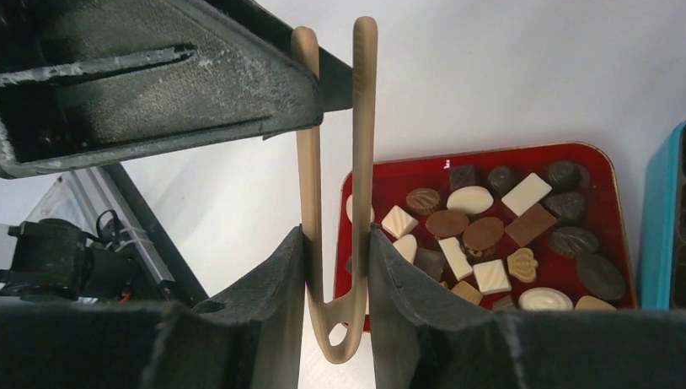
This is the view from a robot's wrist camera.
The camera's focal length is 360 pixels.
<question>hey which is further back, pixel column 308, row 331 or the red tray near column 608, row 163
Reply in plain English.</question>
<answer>For pixel column 308, row 331 versus the red tray near column 608, row 163, the deeper object is pixel column 308, row 331.</answer>
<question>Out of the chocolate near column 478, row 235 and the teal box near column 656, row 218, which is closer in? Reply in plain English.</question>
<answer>Checking the chocolate near column 478, row 235 against the teal box near column 656, row 218, the one with less depth is the teal box.</answer>
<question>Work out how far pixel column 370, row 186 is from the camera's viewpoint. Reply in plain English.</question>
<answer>Judging by eye, pixel column 370, row 186 is 13.4 cm from the camera.</answer>
